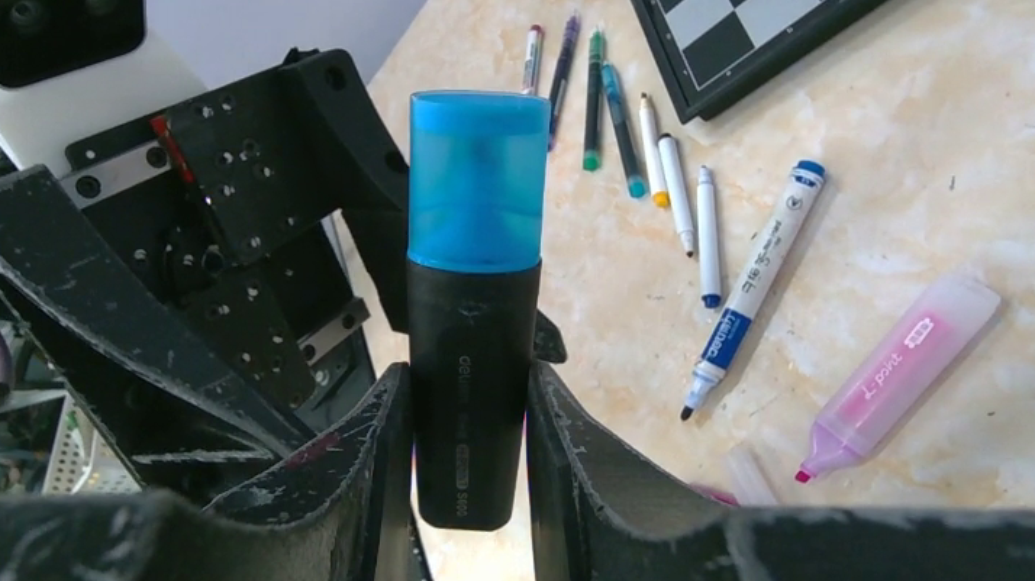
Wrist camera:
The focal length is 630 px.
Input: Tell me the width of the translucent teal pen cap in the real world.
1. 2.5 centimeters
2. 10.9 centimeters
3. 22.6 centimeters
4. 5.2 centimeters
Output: 1. 2.5 centimeters
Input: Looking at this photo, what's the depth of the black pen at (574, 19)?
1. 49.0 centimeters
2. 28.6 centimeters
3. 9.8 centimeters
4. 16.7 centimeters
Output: 1. 49.0 centimeters
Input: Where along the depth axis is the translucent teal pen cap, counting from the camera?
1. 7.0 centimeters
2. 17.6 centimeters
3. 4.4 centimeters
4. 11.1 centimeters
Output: 4. 11.1 centimeters
